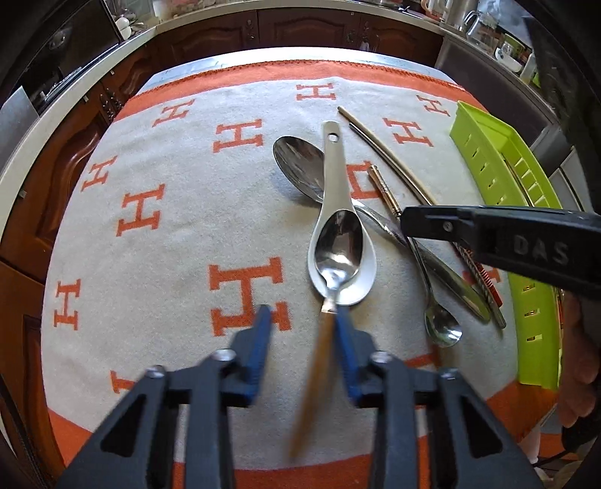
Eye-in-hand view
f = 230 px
Prompt: Give me the depth of the point at (308, 111). Use centimeters. No need to be exact. Answer in a sentence.
Response: Relative to the camera, the point at (308, 111) sits at a depth of 21 centimetres.

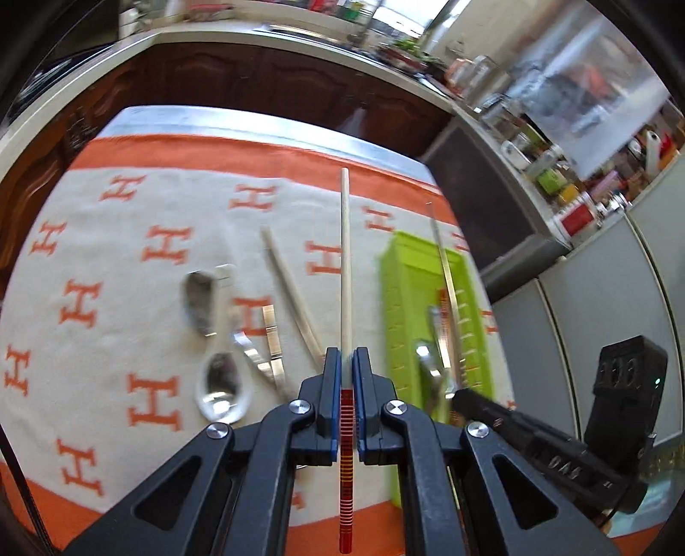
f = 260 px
Prompt: Give me the depth of the point at (244, 180). Use centimeters. No need to be exact. Answer in a sentence.
Response: Relative to the camera, the point at (244, 180) sits at a depth of 30 centimetres.

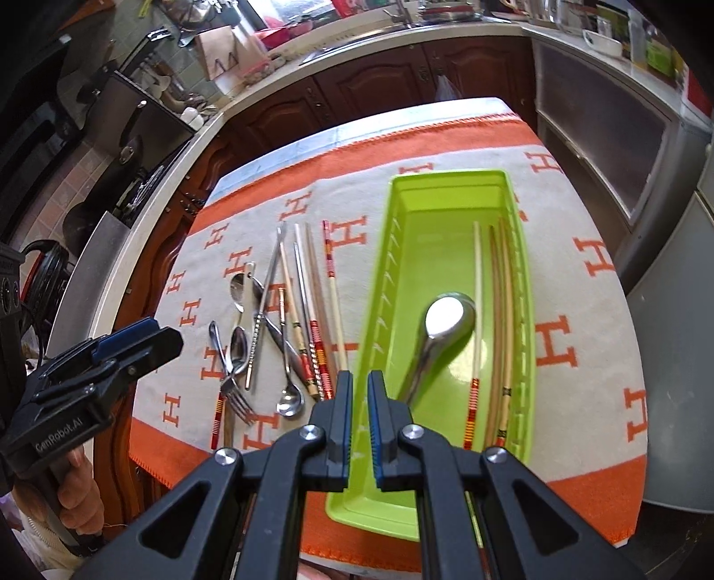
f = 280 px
Prompt: Give me the depth of the point at (565, 311). Use centimeters. No need to be exact. Answer in a sentence.
Response: Relative to the camera, the point at (565, 311) sits at a depth of 18 centimetres.

